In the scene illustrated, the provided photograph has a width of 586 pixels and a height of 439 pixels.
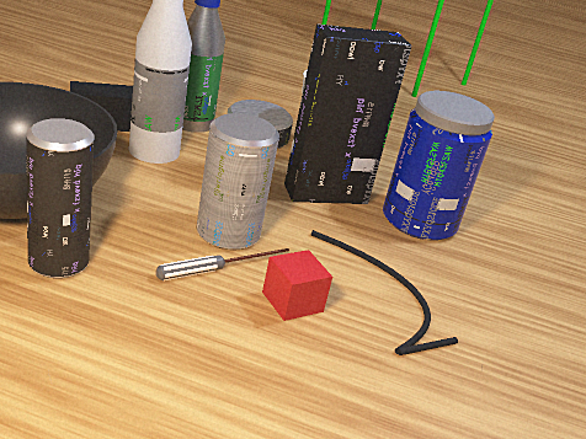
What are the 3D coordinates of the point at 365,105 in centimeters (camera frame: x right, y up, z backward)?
(7.6, 12.2, -78.1)

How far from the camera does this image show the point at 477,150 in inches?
29.72

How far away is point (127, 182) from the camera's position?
0.800 metres

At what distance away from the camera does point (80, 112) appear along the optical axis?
2.561ft

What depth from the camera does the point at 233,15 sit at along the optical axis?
1.374 metres

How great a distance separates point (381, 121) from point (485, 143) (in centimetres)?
11.3

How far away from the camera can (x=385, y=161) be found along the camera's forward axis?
0.961 m

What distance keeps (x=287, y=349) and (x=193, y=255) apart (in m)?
0.149

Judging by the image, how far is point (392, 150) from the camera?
0.993 meters

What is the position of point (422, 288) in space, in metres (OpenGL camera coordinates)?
(0.129, -0.069, -0.732)

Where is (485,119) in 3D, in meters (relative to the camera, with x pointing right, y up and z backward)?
(0.196, 0.102, -0.750)

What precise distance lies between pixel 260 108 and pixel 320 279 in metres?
0.366

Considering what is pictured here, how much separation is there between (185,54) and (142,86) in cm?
6.0

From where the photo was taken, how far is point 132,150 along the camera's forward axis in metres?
0.850

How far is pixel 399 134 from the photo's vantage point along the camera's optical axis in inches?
41.07

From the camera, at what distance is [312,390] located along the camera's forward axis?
1.918 feet
